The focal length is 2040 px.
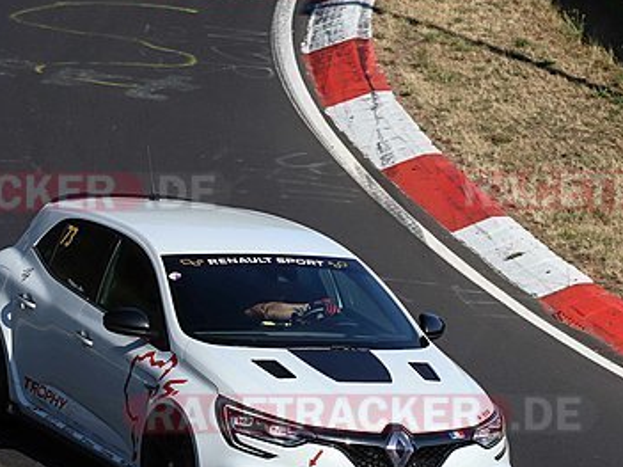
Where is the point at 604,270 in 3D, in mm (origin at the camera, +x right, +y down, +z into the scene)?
(2198, 280, 15297)

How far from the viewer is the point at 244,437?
9.81 metres

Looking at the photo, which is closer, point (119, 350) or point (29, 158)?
point (119, 350)

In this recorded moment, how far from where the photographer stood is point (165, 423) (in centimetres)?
1014

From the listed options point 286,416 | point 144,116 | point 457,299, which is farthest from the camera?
point 144,116

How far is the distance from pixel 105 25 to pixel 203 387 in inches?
438

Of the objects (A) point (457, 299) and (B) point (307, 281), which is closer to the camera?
(B) point (307, 281)

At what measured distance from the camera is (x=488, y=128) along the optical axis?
17.8 meters

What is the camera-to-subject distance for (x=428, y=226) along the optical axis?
16.0 m

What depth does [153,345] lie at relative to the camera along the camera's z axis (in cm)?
1056

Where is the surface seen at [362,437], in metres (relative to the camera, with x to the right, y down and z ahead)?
(0.25, 0.98, 9.84)

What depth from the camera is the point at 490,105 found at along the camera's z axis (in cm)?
1833

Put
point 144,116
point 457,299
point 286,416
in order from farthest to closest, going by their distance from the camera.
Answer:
point 144,116 > point 457,299 > point 286,416

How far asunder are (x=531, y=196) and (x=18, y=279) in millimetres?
5935

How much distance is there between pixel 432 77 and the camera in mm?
18890

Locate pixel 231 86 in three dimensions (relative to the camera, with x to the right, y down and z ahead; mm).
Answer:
(-741, -1367, 18971)

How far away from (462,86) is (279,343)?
853cm

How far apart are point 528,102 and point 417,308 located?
15.3ft

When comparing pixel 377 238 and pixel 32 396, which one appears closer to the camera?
pixel 32 396

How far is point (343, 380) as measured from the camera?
400 inches

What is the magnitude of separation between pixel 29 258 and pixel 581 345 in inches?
160

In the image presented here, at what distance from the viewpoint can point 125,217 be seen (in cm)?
1167

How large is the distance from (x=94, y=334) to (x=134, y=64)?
8.87 meters
